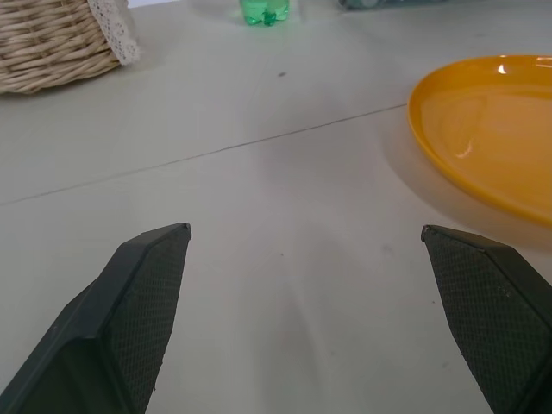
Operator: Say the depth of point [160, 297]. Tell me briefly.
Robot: The estimated depth of point [160, 297] from the camera is 7.8 cm.
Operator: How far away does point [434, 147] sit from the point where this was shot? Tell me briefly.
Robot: From the viewpoint of this photo, point [434, 147] is 23.3 cm away.
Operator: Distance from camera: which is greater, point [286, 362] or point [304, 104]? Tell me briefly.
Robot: Out of point [286, 362] and point [304, 104], the one further from the camera is point [304, 104].
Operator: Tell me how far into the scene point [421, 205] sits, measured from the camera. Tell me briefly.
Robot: The camera sees point [421, 205] at a depth of 20.5 cm.
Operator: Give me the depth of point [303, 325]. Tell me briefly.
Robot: The camera is separated from point [303, 325] by 15.7 cm.
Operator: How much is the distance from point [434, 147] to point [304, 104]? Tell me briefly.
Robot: A straight line from point [434, 147] to point [304, 104] would be 11.3 cm long.
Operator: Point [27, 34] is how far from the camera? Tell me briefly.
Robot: The camera is separated from point [27, 34] by 29.9 cm.
